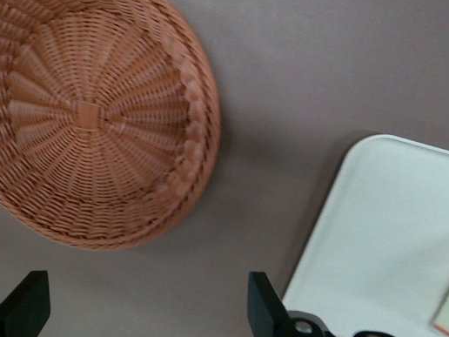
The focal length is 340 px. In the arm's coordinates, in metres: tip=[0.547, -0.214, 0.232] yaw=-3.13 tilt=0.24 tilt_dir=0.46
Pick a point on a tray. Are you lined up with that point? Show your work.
Tray: at (391, 240)
Going straight down, the gripper lands at: (201, 174)
Offset right in the image ≈ 0.200 m
Offset up in the image ≈ -0.081 m
Image right, in the arm's axes = (cos(yaw), sin(yaw)) = (cos(-3.13), sin(-3.13)) = (-1.000, -0.012)
Image up, in the arm's axes = (-sin(yaw), cos(yaw)) = (0.012, -1.000)
Move = offset right × image right + offset up × image up = 0.200 × (-1.000, -0.012) + (-0.081) × (0.012, -1.000) = (-0.201, 0.079) m
New position = tip + move = (0.547, -0.214) + (-0.201, 0.079) = (0.346, -0.135) m
Distance to move = √((-0.201)² + 0.079²) = 0.216 m
Lined up (within 0.02 m)? 0.216 ≥ 0.02, so no
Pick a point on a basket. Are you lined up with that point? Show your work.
Basket: at (83, 111)
Going straight down, the gripper lands at: (201, 174)
Offset right in the image ≈ -0.138 m
Offset up in the image ≈ 0.056 m
Image right, in the arm's axes = (cos(yaw), sin(yaw)) = (cos(-3.13), sin(-3.13)) = (-1.000, -0.012)
Image up, in the arm's axes = (-sin(yaw), cos(yaw)) = (0.012, -1.000)
Move = offset right × image right + offset up × image up = -0.138 × (-1.000, -0.012) + 0.056 × (0.012, -1.000) = (0.139, -0.054) m
New position = tip + move = (0.547, -0.214) + (0.139, -0.054) = (0.686, -0.268) m
Distance to move = √(0.139² + (-0.054)²) = 0.149 m
Lined up (within 0.02 m)? 0.149 ≥ 0.02, so no
